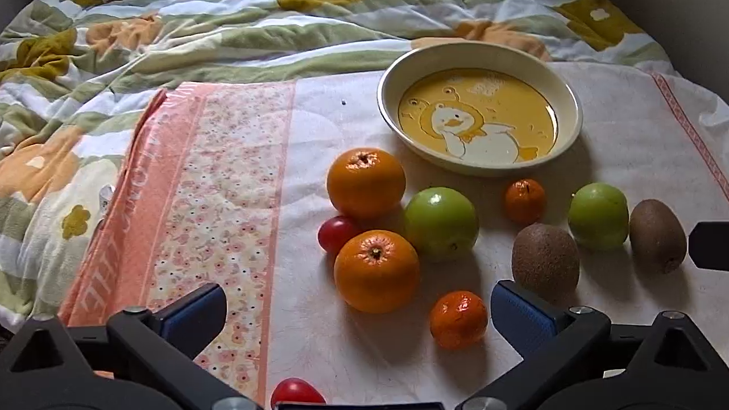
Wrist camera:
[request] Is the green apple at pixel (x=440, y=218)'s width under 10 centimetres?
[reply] Yep.
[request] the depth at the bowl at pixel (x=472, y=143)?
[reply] 38.8 centimetres.
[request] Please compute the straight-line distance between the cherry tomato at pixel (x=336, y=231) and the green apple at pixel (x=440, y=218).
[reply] 7.8 centimetres.
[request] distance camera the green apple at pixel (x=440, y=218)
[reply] 29.1 centimetres.
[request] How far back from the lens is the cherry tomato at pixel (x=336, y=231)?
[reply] 31.5 centimetres.
